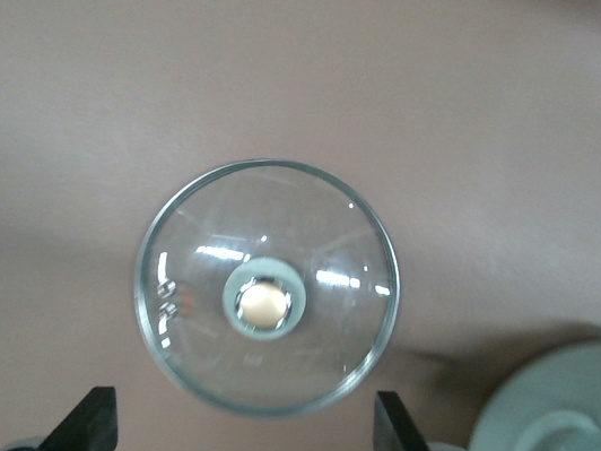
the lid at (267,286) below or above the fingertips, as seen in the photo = Above.
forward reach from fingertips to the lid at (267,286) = 8.1 in.
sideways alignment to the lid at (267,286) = Right by 0.2 in.
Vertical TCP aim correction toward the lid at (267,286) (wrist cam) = Up.
